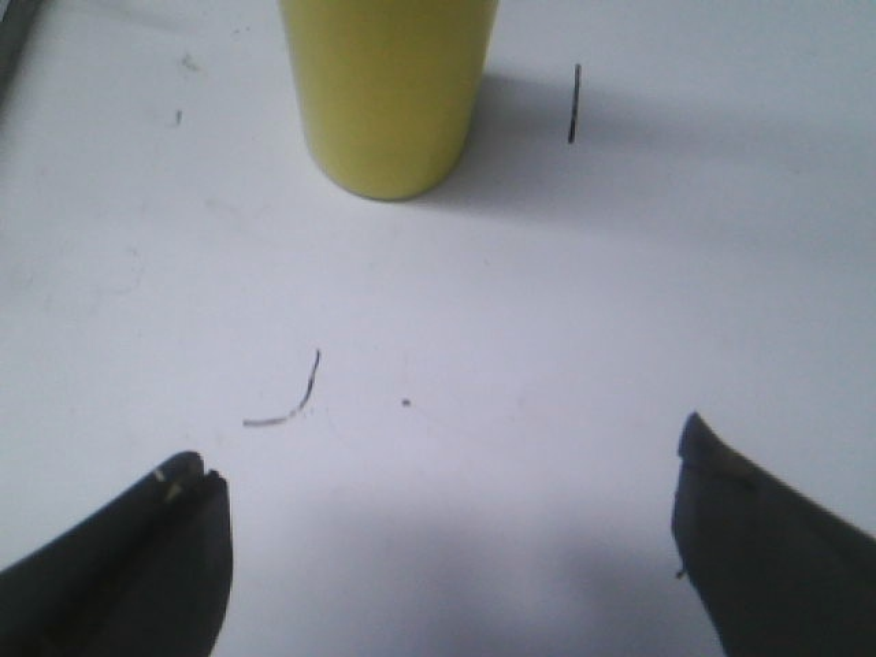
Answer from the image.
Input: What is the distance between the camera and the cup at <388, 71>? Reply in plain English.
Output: The camera sees the cup at <388, 71> at a depth of 18.6 cm.
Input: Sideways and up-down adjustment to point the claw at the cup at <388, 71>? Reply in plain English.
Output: Lining the jaws up with the cup at <388, 71> requires a translation of 1.6 cm left and 6.8 cm up.
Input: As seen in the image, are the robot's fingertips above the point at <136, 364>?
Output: No.
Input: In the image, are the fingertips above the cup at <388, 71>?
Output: No.
